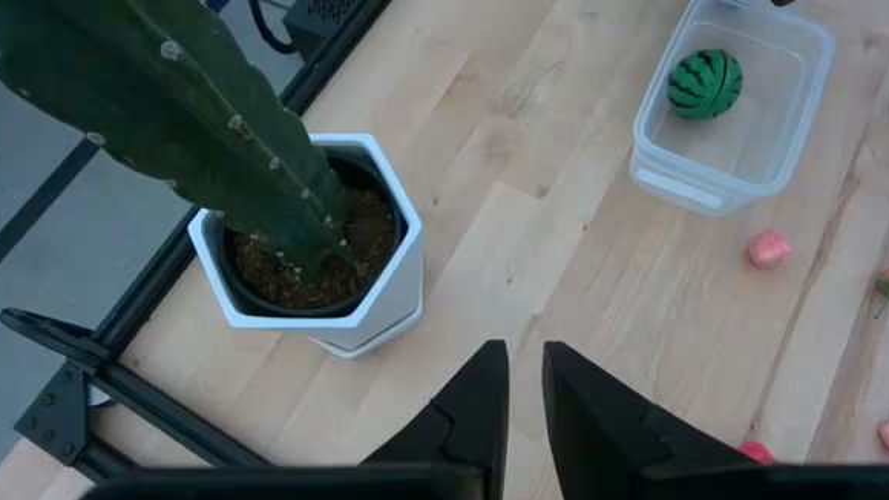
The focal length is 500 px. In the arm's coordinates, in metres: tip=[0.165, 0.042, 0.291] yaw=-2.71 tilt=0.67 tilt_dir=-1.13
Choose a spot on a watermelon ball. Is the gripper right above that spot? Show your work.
Watermelon ball: at (705, 75)
Going straight down, the gripper lands at: (498, 424)
Error right in the picture: about 0.184 m
Error up in the picture: about 0.295 m
Picture right, in the arm's axes = (cos(yaw), sin(yaw)) = (cos(-2.71), sin(-2.71)) = (-0.908, -0.418)
Picture up, in the arm's axes = (-sin(yaw), cos(yaw)) = (0.418, -0.908)
Move = error right * picture right + error up * picture up = 0.184 * (-0.908, -0.418) + 0.295 * (0.418, -0.908) = (-0.044, -0.345) m
Goal = tip + move = (0.165, 0.042) + (-0.044, -0.345) = (0.121, -0.303) m
Length of the move = sqrt((-0.044)^2 + (-0.345)^2) = 0.348 m
Lined up (within 0.02 m)? 0.348 >= 0.02, so no
